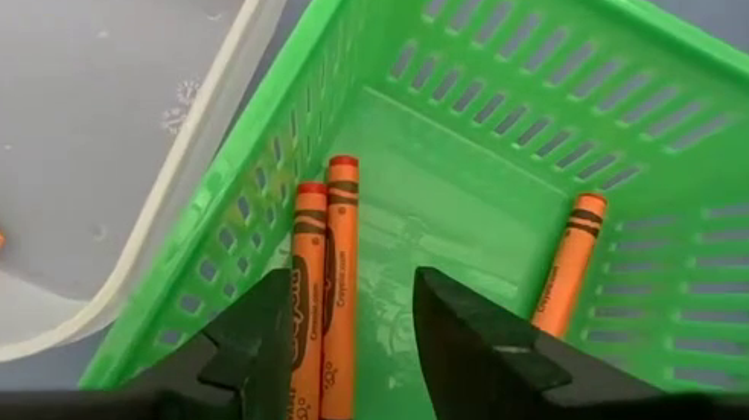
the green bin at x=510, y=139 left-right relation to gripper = right
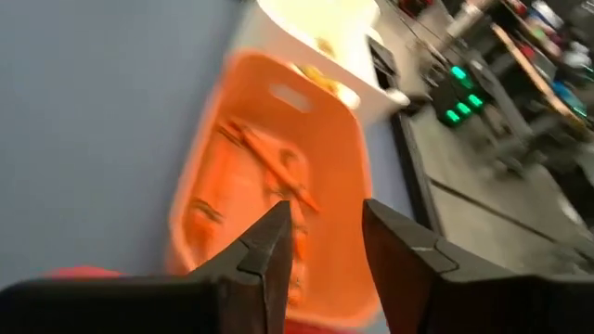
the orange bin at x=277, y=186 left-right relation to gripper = left
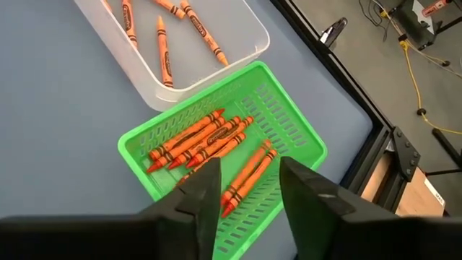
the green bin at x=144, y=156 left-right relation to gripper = left
